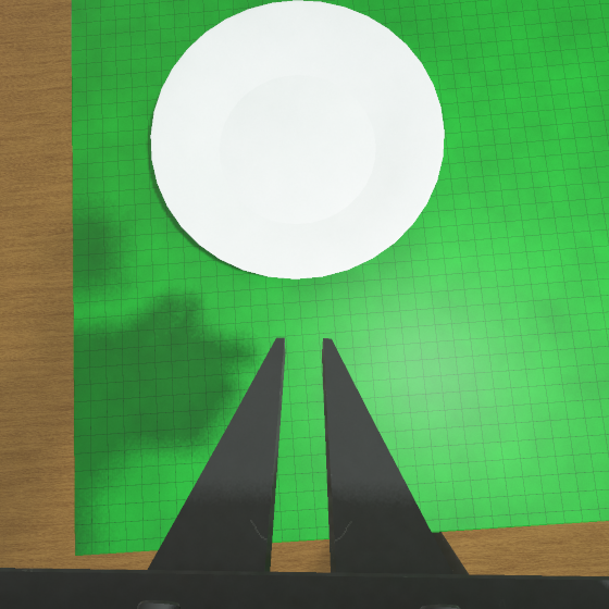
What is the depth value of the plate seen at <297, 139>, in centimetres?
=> 26.4 centimetres
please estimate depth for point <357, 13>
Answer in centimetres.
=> 25.3 centimetres
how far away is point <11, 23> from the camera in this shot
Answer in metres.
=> 1.044 metres
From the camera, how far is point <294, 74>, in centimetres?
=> 26.9 centimetres
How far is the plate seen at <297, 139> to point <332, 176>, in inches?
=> 1.7 inches
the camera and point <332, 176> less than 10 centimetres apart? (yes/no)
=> no
